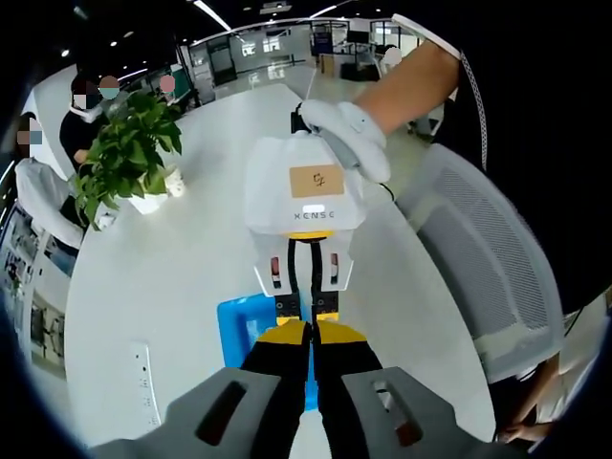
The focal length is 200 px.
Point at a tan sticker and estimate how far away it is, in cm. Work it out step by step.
Location: (311, 181)
Edge pixels: (291, 183), (342, 178)
Apparent size = √((342 - 291)² + (183 - 178)²) = 51 px
Actual size ≈ 2.5 cm
Distance = focal length · actual size / apparent size = 200 · 2.5 / 51 = 9.8 cm
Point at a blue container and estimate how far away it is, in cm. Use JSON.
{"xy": [245, 317], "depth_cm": 28.7}
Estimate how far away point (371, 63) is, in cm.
330.1
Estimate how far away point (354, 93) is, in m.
2.927
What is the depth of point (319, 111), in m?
0.096
